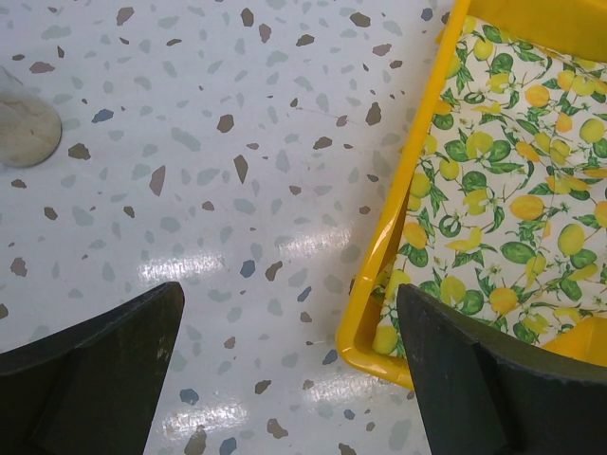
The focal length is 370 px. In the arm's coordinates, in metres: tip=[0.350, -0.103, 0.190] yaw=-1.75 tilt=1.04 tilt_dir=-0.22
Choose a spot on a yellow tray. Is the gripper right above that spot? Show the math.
Yellow tray: at (565, 26)
Going straight down, the gripper lands at: (284, 297)
Error right in the image ≈ 0.263 m
Error up in the image ≈ 0.252 m
Image right, in the arm's axes = (cos(yaw), sin(yaw)) = (cos(-1.75), sin(-1.75)) = (-0.178, -0.984)
Image up, in the arm's axes = (-sin(yaw), cos(yaw)) = (0.984, -0.178)
Move = error right × image right + error up × image up = 0.263 × (-0.178, -0.984) + 0.252 × (0.984, -0.178) = (0.201, -0.304) m
New position = tip + move = (0.350, -0.103) + (0.201, -0.304) = (0.551, -0.407) m
Distance to move = √(0.201² + (-0.304)²) = 0.364 m
Lined up (within 0.02 m)? 0.364 ≥ 0.02, so no
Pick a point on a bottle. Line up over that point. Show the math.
Bottle: at (30, 123)
Going straight down, the gripper lands at: (284, 297)
Error right in the image ≈ -0.206 m
Error up in the image ≈ 0.137 m
Image right, in the arm's axes = (cos(yaw), sin(yaw)) = (cos(-1.75), sin(-1.75)) = (-0.178, -0.984)
Image up, in the arm's axes = (-sin(yaw), cos(yaw)) = (0.984, -0.178)
Move = error right × image right + error up × image up = -0.206 × (-0.178, -0.984) + 0.137 × (0.984, -0.178) = (0.171, 0.178) m
New position = tip + move = (0.350, -0.103) + (0.171, 0.178) = (0.521, 0.075) m
Distance to move = √(0.171² + 0.178²) = 0.247 m
Already lined up (within 0.02 m)? 0.247 ≥ 0.02, so no
